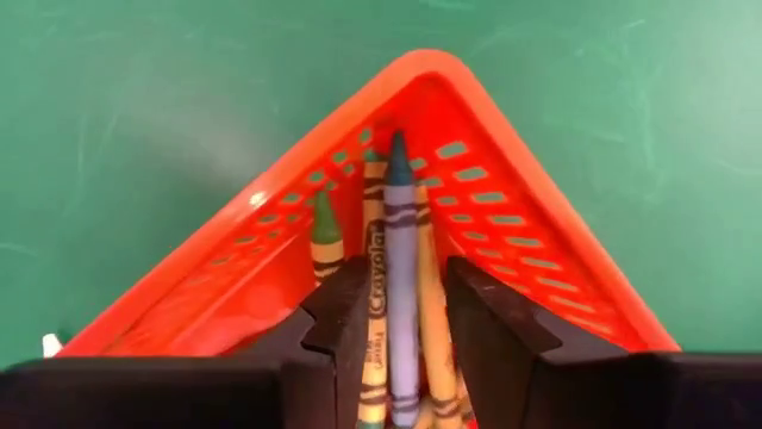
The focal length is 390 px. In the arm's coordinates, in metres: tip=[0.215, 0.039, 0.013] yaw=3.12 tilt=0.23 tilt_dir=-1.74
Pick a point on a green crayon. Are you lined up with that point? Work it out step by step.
Green crayon: pixel (324, 238)
Where the gripper would land: (415, 277)
Offset right in the picture ~ -0.025 m
Offset up in the picture ~ 0.011 m
Picture right, in the arm's axes = (cos(yaw), sin(yaw)) = (cos(3.12), sin(3.12)) = (-1.000, 0.022)
Picture up, in the arm's axes = (-sin(yaw), cos(yaw)) = (-0.022, -1.000)
Move = offset right * picture right + offset up * picture up = -0.025 * (-1.000, 0.022) + 0.011 * (-0.022, -1.000) = (0.025, -0.012) m
New position = tip + move = (0.215, 0.039) + (0.025, -0.012) = (0.240, 0.027) m
Distance to move = sqrt(0.025**2 + (-0.012)**2) = 0.028 m
Lined up (within 0.02 m)? 0.028 >= 0.02, so no
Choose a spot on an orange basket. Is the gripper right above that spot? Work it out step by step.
Orange basket: pixel (500, 227)
Where the gripper would land: (415, 277)
Offset right in the picture ~ 0.020 m
Offset up in the picture ~ 0.015 m
Picture right, in the arm's axes = (cos(yaw), sin(yaw)) = (cos(3.12), sin(3.12)) = (-1.000, 0.022)
Picture up, in the arm's axes = (-sin(yaw), cos(yaw)) = (-0.022, -1.000)
Move = offset right * picture right + offset up * picture up = 0.020 * (-1.000, 0.022) + 0.015 * (-0.022, -1.000) = (-0.020, -0.015) m
New position = tip + move = (0.215, 0.039) + (-0.020, -0.015) = (0.195, 0.024) m
Distance to move = sqrt((-0.020)**2 + (-0.015)**2) = 0.025 m
Lined up (within 0.02 m)? 0.025 >= 0.02, so no
